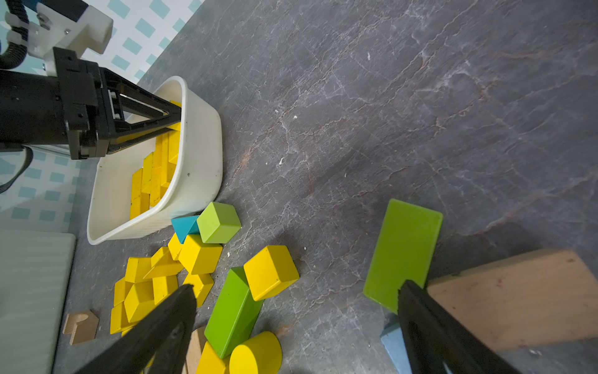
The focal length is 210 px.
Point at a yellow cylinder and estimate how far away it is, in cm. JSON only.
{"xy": [256, 357], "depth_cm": 15.7}
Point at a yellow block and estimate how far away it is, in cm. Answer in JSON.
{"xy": [271, 270], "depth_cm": 16.5}
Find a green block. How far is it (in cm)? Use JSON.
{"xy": [412, 223], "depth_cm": 12.1}
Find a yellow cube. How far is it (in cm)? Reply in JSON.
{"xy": [202, 282], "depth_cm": 22.5}
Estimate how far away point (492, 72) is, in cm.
14.1
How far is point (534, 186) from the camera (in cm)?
11.9
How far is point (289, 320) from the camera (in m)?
0.179
